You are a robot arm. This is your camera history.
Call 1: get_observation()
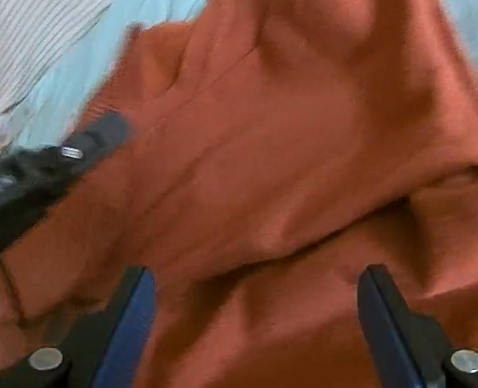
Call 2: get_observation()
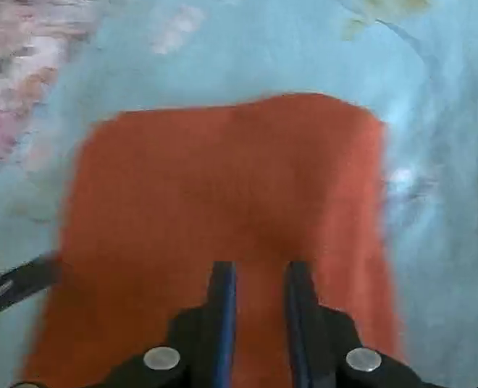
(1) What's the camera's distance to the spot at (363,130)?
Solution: approximately 19.4 cm
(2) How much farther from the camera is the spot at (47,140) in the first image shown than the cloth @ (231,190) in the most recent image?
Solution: 32.6 cm
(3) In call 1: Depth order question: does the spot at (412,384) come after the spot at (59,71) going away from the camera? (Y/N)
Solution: N
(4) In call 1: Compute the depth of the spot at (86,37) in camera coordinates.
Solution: approximately 54.5 cm
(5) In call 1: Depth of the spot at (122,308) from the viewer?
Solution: approximately 9.7 cm
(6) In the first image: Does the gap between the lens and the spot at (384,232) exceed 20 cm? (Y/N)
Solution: N
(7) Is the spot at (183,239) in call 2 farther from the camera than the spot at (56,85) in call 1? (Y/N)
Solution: N
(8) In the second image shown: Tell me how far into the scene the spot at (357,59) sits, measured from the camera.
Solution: approximately 26.6 cm
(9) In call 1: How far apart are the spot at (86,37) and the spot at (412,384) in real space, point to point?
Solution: approximately 58.1 cm
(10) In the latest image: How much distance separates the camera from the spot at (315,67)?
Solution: approximately 28.5 cm
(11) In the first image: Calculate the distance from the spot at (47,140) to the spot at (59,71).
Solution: approximately 10.9 cm
